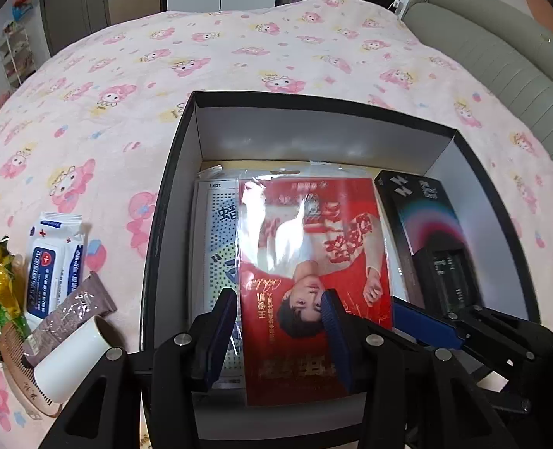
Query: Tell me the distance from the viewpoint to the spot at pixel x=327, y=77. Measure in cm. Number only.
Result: 39.8
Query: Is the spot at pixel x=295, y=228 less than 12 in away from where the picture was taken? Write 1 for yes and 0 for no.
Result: 1
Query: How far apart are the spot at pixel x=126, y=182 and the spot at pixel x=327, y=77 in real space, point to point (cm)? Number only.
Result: 40.0
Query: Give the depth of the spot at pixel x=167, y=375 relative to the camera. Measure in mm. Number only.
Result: 56
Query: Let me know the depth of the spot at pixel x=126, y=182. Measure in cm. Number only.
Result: 22.9
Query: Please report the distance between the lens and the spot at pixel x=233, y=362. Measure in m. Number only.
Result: 0.131
